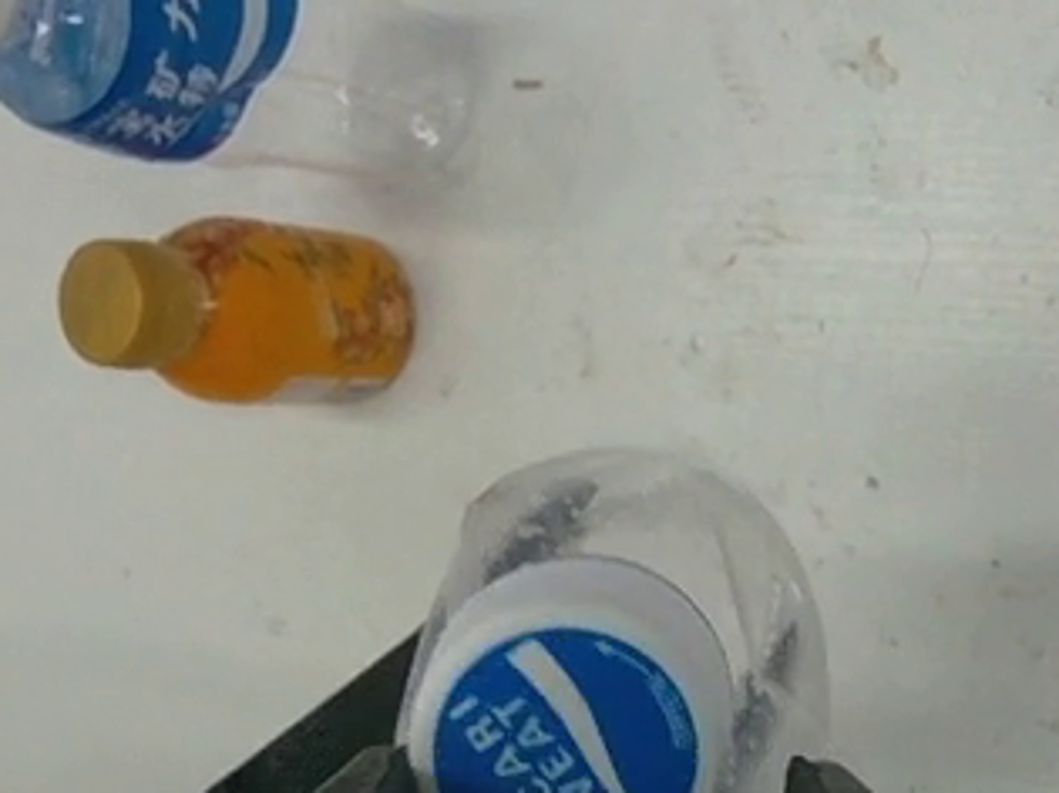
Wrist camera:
- To move the view from the blue-and-white cap at (563, 730) over to the orange bottle at (247, 304), should the frame pan right or left?
- Left.
- To shift a zoomed-in viewing window from the orange bottle at (247, 304) over to the blue-and-white cap at (563, 730), would the window move right or left?
- Right.
- Would the blue-and-white cap at (563, 730) need a longer hook than the orange-gold cap at (129, 294) to pull it in to the camera?
- No.
- Suppose a half-photo thumbnail must include the orange-gold cap at (129, 294). Which half, left or right, should it show?
- Left.
